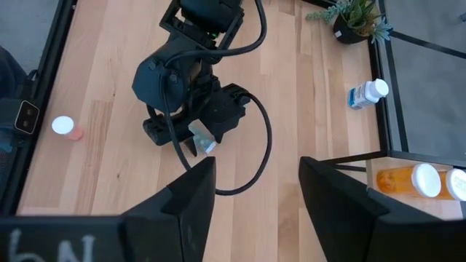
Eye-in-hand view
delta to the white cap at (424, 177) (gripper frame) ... right 252 mm, then down 118 mm, then forward 183 mm
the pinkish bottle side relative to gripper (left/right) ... left
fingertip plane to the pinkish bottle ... 216 mm
